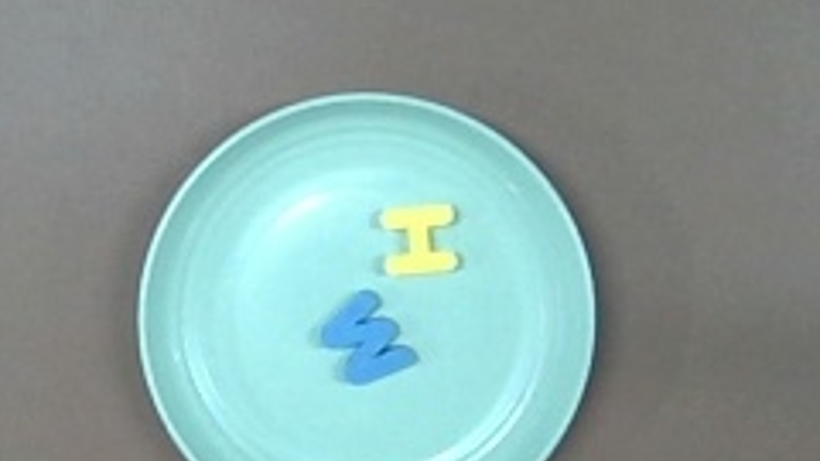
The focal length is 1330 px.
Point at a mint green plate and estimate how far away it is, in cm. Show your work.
Location: (244, 418)
Opposite edges: (138, 319), (599, 319)
Size in the image = 599 - 138 = 461 px
Actual size ~ 20.2 cm
Depth = focal length * actual size / size in the image = 1330 * 20.2 / 461 = 58.3 cm
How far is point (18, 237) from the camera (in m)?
0.612
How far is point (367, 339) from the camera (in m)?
0.597
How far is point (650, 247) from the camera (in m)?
0.589
